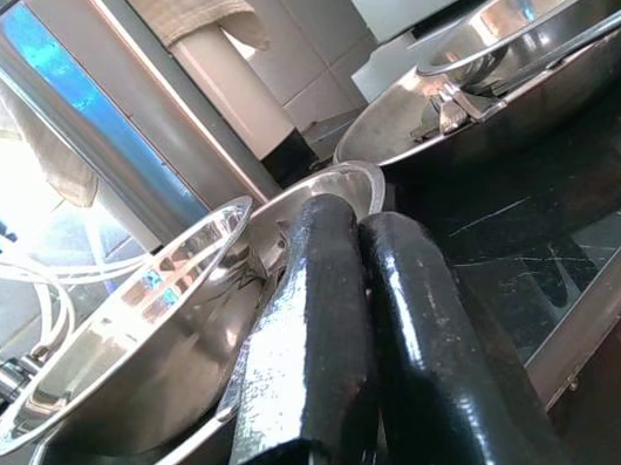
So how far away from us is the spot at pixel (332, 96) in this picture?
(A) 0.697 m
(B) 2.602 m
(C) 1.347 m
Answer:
(A)
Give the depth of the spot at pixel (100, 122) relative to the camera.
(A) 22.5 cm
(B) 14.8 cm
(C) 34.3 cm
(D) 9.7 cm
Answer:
(C)
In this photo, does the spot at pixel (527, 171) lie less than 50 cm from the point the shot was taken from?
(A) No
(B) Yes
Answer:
(B)
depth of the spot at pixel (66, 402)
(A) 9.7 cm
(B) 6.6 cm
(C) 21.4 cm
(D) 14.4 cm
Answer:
(C)
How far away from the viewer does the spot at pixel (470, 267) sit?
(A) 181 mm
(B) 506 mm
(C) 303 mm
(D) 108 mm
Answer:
(A)
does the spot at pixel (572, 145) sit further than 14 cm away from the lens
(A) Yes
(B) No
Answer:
(A)
